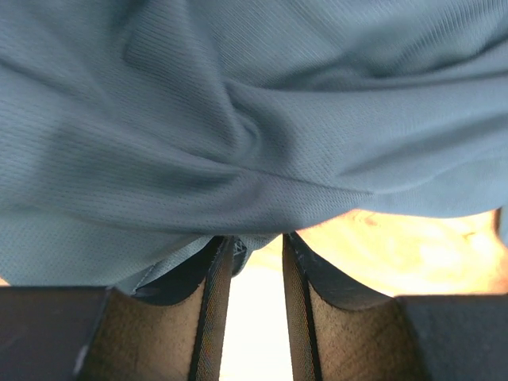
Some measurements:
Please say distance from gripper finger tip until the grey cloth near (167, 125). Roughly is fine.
approximately 3 inches
